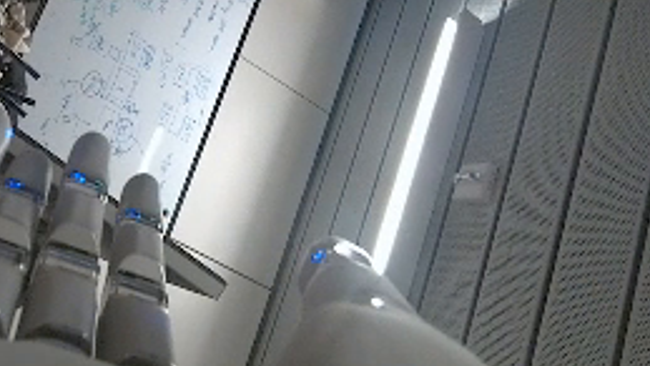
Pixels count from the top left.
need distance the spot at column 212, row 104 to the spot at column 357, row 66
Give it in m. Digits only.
0.88
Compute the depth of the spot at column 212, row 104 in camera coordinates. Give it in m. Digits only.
2.20
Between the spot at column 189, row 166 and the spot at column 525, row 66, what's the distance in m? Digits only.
1.17
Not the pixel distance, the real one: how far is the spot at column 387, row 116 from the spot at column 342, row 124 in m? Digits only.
0.27
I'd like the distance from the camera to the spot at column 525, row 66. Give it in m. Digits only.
2.08
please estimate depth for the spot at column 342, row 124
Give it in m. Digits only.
2.70
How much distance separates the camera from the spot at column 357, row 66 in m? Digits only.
2.83
